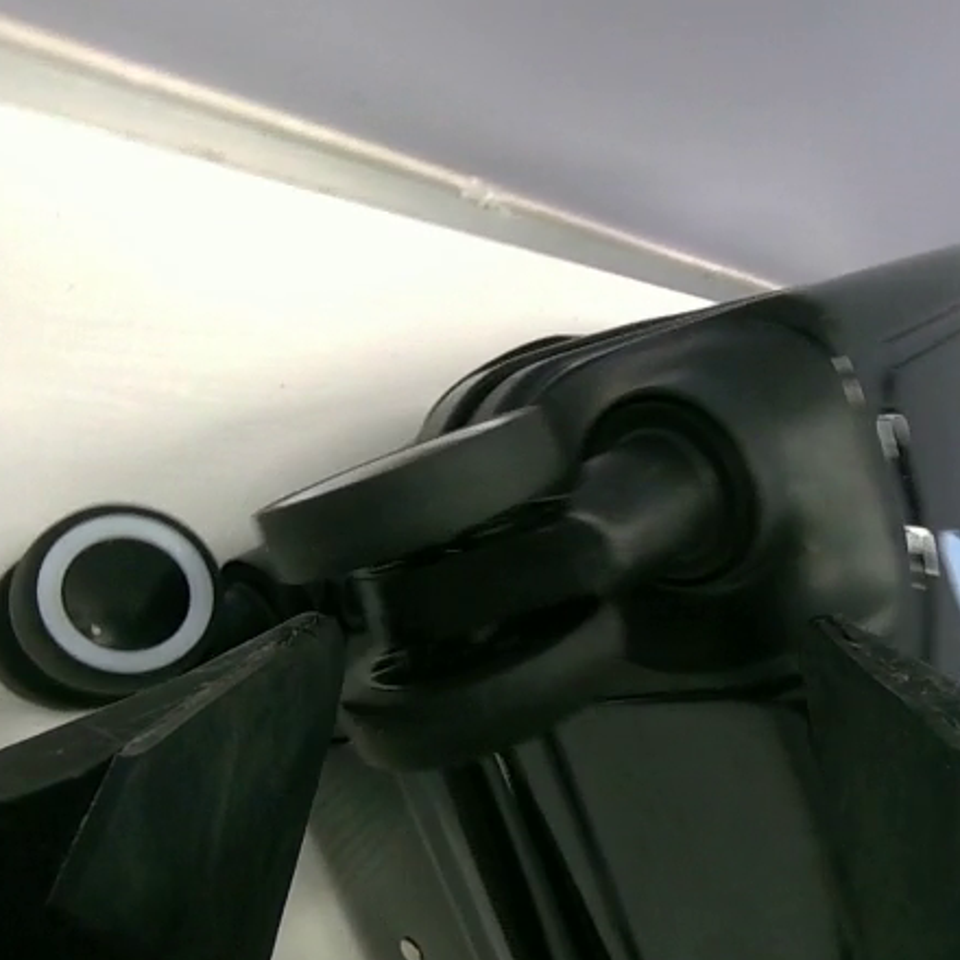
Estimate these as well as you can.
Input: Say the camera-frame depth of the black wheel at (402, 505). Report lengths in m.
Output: 0.129 m
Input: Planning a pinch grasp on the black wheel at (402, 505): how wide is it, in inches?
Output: 0.6 in
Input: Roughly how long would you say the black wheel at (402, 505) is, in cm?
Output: 5.2 cm
